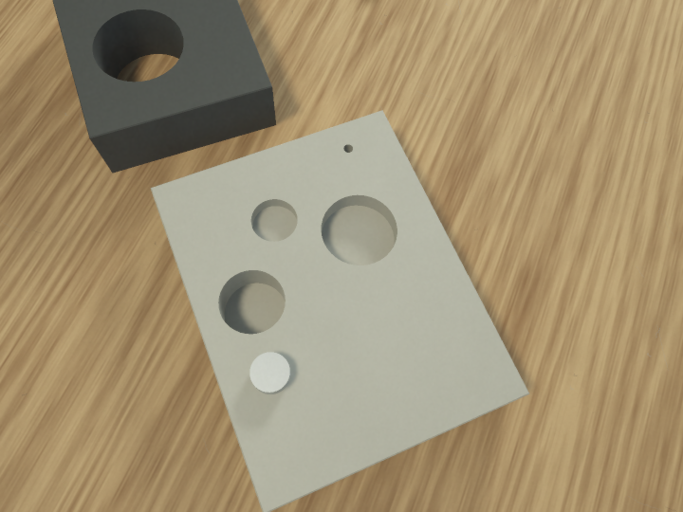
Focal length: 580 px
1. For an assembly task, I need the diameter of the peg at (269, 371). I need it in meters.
0.016 m
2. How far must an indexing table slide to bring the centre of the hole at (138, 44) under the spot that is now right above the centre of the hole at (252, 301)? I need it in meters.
0.141 m
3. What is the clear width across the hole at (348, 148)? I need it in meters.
0.004 m
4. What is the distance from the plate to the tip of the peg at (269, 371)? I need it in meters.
0.007 m
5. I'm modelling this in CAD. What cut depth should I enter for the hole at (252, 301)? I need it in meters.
0.018 m
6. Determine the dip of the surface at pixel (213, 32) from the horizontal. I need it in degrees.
0°
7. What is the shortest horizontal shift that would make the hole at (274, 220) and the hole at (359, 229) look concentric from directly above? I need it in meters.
0.038 m
